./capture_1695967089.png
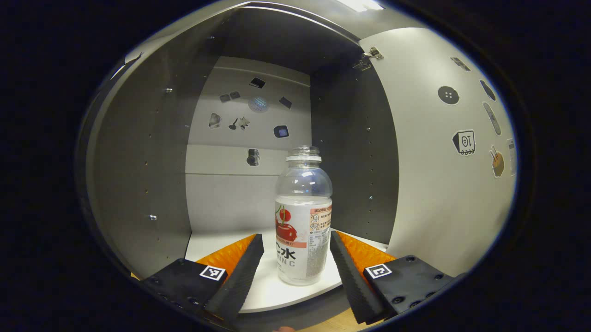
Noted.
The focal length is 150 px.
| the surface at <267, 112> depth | 0.390 m |
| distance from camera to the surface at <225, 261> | 0.080 m |
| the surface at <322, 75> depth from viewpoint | 0.422 m |
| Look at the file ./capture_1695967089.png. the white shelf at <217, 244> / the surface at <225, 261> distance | 0.223 m |
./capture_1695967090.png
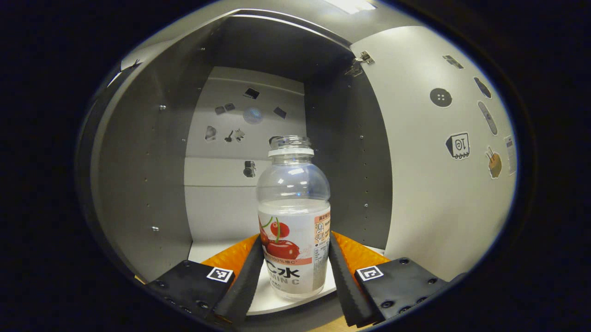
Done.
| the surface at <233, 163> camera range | 0.341 m |
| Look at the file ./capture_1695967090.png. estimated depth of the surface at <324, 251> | 0.104 m |
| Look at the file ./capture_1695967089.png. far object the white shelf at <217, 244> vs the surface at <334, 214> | the surface at <334, 214> |
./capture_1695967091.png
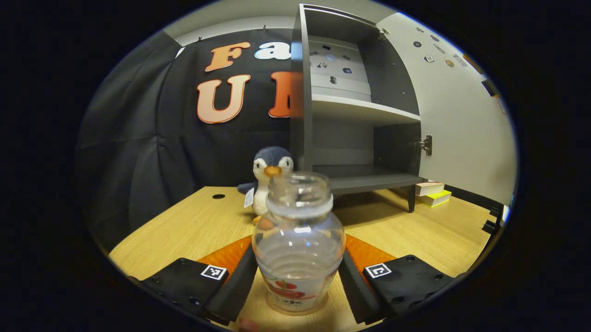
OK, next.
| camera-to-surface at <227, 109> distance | 0.638 m |
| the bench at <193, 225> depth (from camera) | 0.312 m |
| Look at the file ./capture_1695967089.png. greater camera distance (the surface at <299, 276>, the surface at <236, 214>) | the surface at <236, 214> |
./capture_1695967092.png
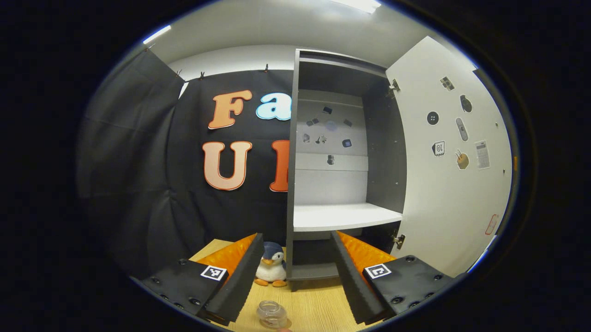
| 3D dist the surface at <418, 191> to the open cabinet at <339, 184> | 0.356 m |
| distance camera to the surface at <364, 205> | 0.550 m |
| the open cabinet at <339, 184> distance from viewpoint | 0.620 m |
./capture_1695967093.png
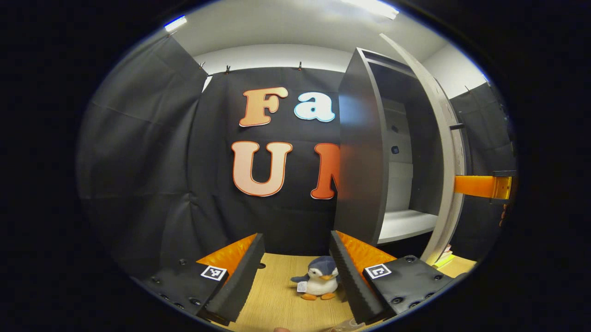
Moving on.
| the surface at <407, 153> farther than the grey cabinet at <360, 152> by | 0.162 m |
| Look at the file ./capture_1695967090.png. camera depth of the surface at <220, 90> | 0.353 m |
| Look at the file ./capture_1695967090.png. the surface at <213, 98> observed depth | 0.340 m |
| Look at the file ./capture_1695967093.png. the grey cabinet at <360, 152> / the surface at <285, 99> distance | 0.645 m |
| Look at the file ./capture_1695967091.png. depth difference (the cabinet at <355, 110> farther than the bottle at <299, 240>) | 0.235 m |
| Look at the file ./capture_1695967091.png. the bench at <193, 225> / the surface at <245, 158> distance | 0.451 m |
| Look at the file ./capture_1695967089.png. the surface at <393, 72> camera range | 0.195 m |
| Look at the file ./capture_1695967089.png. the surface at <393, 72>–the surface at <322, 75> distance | 0.291 m |
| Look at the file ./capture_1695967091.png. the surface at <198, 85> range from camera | 0.588 m |
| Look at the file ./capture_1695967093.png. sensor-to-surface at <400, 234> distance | 0.258 m |
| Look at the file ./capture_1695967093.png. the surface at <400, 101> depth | 0.561 m |
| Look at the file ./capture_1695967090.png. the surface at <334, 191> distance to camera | 0.354 m |
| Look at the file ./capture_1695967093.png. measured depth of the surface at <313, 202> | 0.688 m |
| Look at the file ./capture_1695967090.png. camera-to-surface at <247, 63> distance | 0.370 m |
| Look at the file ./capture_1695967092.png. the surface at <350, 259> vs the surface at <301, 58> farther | the surface at <301, 58> |
